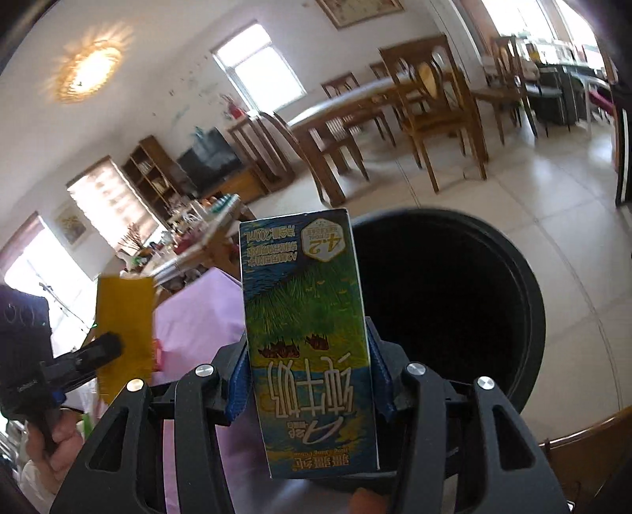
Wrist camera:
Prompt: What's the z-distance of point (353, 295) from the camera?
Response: 9.5 centimeters

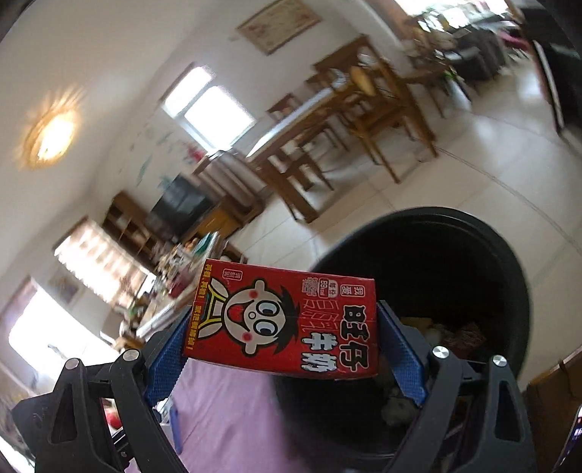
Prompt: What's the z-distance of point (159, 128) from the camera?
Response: 301.3 centimeters

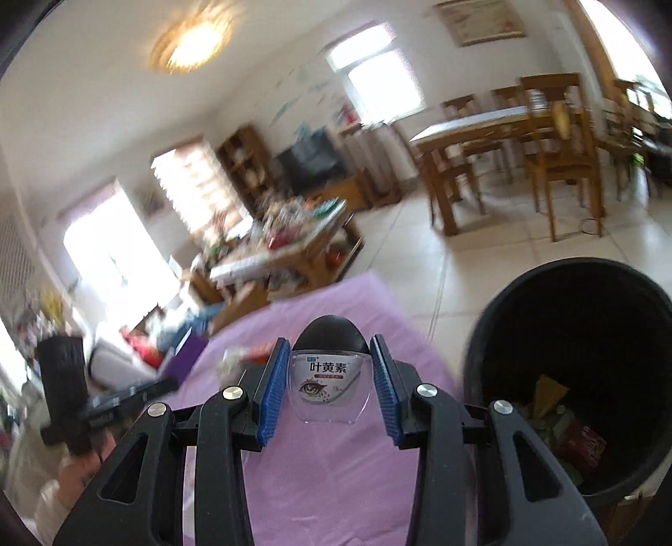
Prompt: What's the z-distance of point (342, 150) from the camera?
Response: 310.4 centimeters

